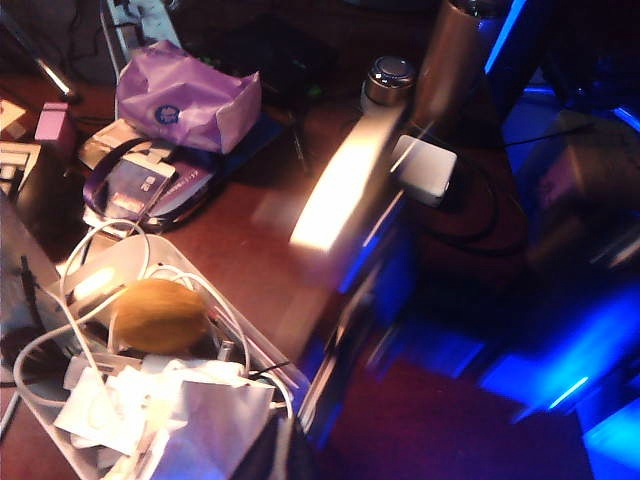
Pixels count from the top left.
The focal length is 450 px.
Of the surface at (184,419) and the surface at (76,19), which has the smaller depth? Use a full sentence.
From the camera's viewpoint, the closer of the surface at (184,419) and the surface at (76,19) is the surface at (184,419).
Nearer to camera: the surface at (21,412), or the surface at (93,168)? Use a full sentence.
Checking the surface at (21,412) against the surface at (93,168), the one with less depth is the surface at (21,412).
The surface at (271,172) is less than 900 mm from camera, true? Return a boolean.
True
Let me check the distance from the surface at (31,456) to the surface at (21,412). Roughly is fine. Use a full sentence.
The vector from the surface at (31,456) to the surface at (21,412) has a length of 39 mm.
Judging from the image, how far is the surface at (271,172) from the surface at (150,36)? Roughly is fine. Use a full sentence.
The distance separating the surface at (271,172) and the surface at (150,36) is roughly 270 mm.
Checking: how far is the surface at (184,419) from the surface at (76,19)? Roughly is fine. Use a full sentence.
From the surface at (184,419) to the surface at (76,19) it is 657 mm.
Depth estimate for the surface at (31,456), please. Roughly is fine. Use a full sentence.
The distance between the camera and the surface at (31,456) comes out to 370 mm.
